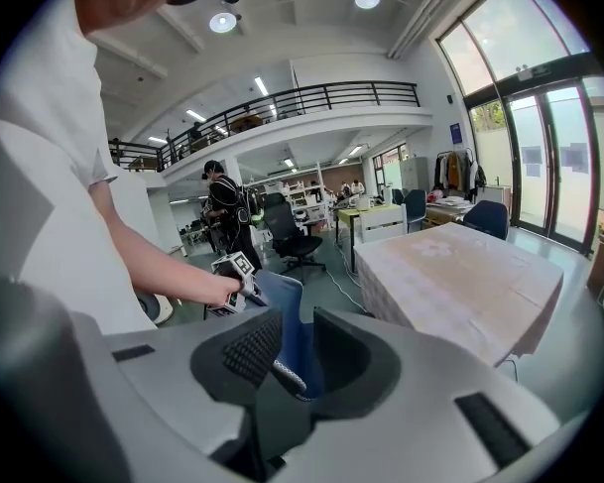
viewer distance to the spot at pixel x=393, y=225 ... 99.3 cm
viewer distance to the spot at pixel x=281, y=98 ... 281.6 cm
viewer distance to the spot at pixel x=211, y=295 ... 29.2 cm
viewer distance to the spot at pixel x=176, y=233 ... 484.9 cm
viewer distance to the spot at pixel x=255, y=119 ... 322.7 cm
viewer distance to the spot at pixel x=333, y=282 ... 172.8 cm
